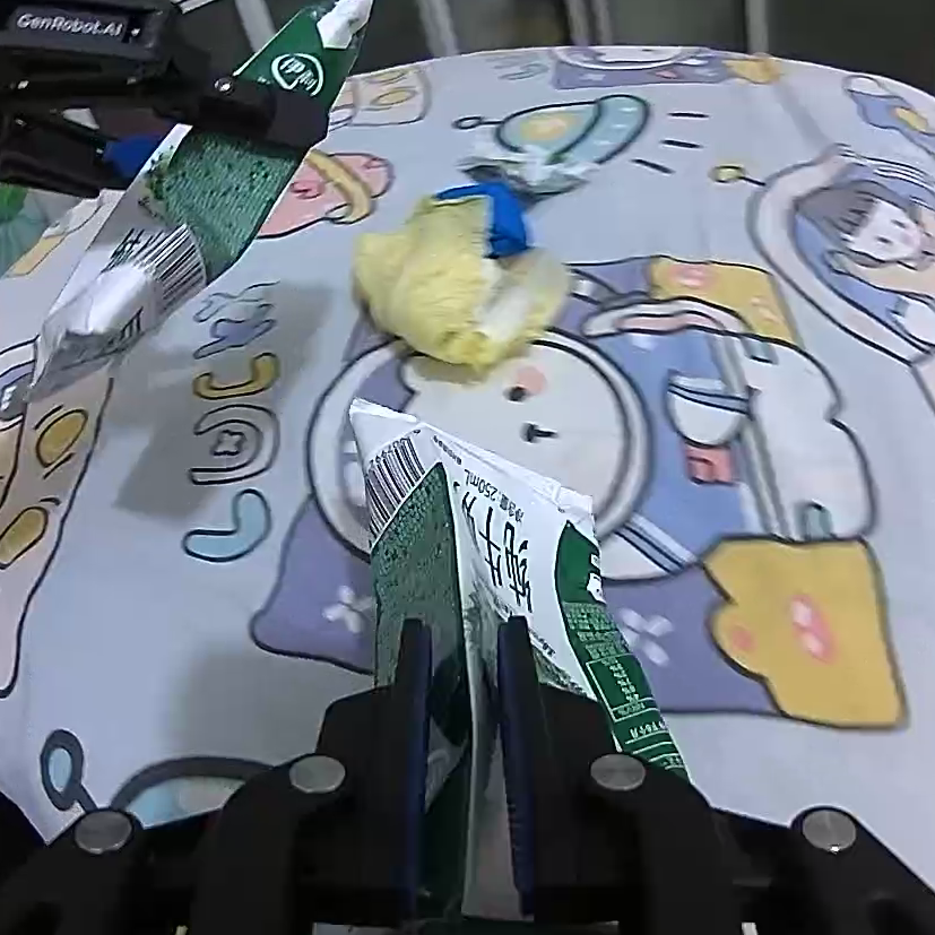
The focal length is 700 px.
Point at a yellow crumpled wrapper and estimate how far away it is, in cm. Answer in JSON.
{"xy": [451, 287], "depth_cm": 33.4}
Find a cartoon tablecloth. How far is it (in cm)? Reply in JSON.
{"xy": [689, 361], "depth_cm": 31.6}
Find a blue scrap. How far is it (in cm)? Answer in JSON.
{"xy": [502, 214], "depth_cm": 35.3}
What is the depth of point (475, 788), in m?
0.102
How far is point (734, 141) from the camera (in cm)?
46.3
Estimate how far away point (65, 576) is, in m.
0.298
